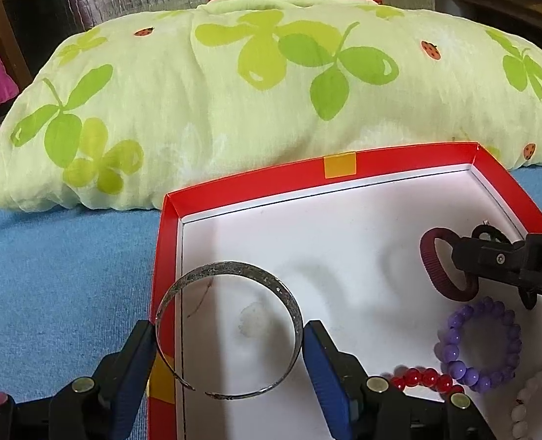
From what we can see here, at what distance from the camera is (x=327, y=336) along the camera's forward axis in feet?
0.343

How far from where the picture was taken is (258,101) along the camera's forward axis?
8.02 inches

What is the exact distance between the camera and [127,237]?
22.0 cm

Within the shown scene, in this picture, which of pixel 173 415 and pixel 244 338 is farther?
pixel 244 338

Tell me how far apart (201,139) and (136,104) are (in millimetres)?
55

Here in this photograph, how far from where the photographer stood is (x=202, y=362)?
0.469ft

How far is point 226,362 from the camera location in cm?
14.2

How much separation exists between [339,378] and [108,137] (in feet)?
0.662

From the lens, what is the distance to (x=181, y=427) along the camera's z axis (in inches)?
4.56

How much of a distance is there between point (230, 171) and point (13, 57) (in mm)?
676

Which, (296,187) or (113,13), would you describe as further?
(113,13)

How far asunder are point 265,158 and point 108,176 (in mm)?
116

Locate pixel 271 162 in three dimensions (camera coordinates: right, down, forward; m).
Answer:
(0.001, -0.041, 0.214)

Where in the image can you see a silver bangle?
[227,330]

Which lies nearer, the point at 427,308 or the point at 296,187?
the point at 427,308

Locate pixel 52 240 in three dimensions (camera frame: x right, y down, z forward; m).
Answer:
(-0.204, 0.015, 0.230)

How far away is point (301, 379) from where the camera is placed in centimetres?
13.3

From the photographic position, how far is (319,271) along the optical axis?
176mm
